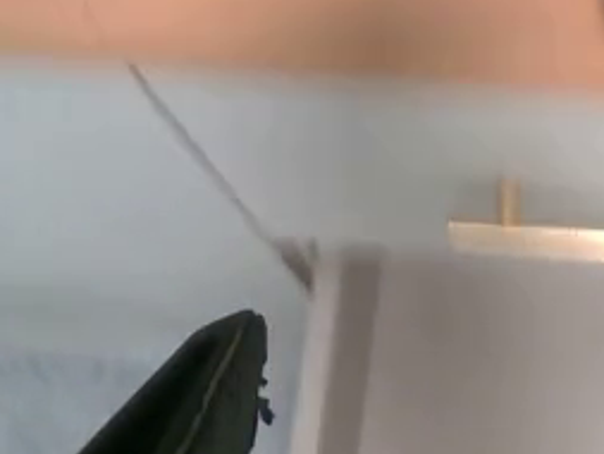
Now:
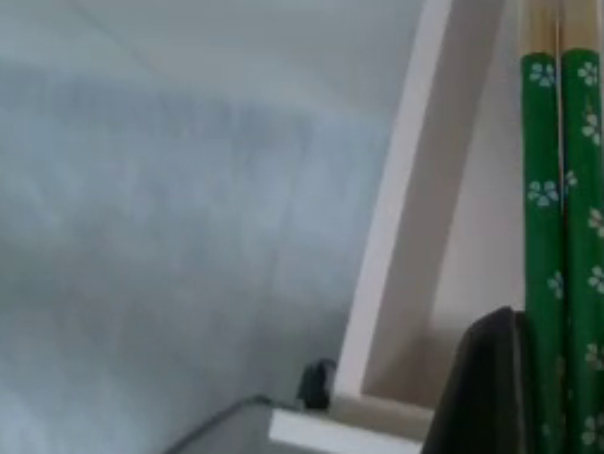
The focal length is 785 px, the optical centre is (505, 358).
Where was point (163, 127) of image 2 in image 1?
[31, 380]
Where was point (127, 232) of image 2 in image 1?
out of view
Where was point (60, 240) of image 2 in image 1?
out of view
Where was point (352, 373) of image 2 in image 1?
out of view
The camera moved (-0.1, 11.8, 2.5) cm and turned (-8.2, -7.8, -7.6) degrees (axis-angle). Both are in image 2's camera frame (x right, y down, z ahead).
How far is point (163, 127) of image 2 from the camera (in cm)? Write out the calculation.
Same point in image 1: (31, 380)
Lens distortion: small
Corrected for the turn = (31, 380) rotated by (8.2, 7.8, 7.6) degrees = (170, 217)
Parallax in y = 217 - 127 = 90 px
Pixels from centre = 217 - 358 = -141 px
Depth = (focal length · move down - pixels from centre · move ahead) / parallax = (785 · 11.8 - (-141) · 2.5) / 90 = (9263 - (-352.5)) / 90 = 9615.5 / 90 = 106.8 cm
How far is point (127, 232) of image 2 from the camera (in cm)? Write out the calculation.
Same point in image 1: out of view, so can't triangulate
Estimated depth ≈ 107.2 cm
